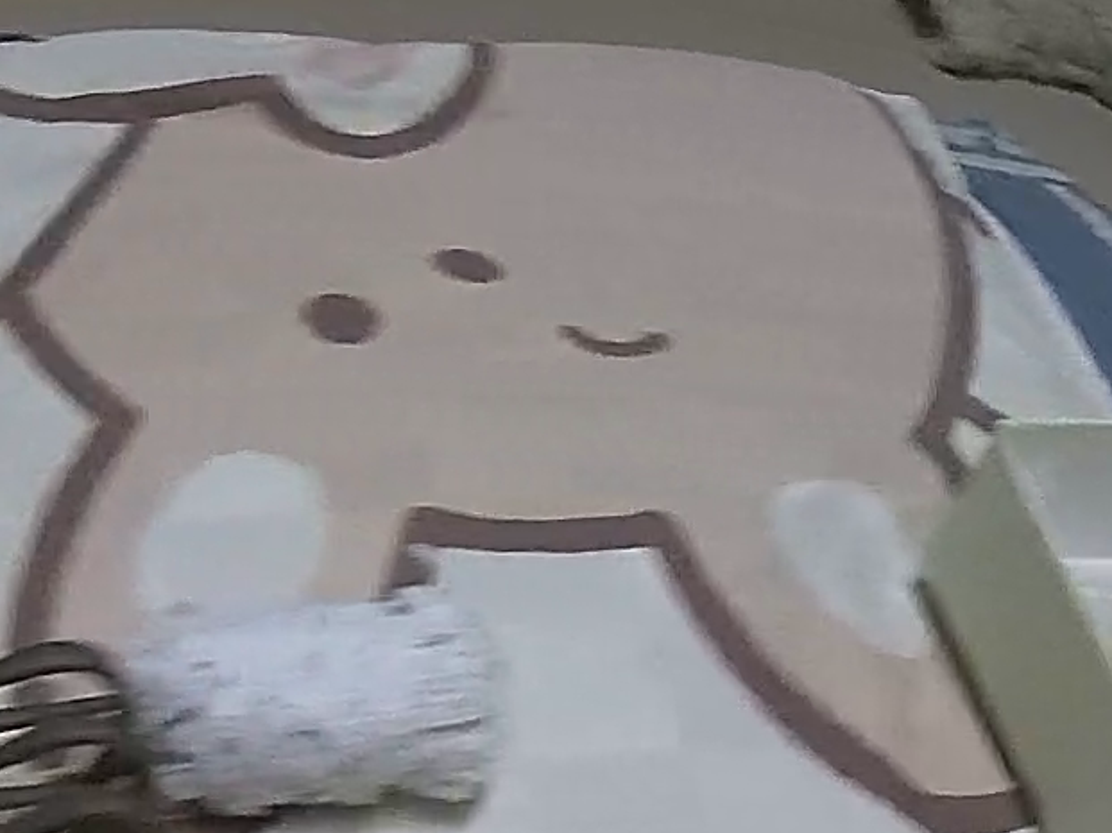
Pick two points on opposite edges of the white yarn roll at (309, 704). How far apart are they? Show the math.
Real span ≈ 4.1 cm
Opposite edges: (304, 607), (316, 803)
Span in the image = √((316 - 304)² + (803 - 607)²) = 196 px
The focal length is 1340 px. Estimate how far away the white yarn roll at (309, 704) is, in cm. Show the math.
Depth = focal length × real span / span in the image = 1340 × 4.1 / 196 = 28.0 cm
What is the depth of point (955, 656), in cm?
33.2
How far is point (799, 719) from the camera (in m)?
0.317
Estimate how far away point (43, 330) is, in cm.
37.5
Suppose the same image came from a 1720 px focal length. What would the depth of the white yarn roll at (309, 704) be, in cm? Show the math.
Depth = focal length × real span / span in the image = 1720 × 4.1 / 196 = 36.0 cm
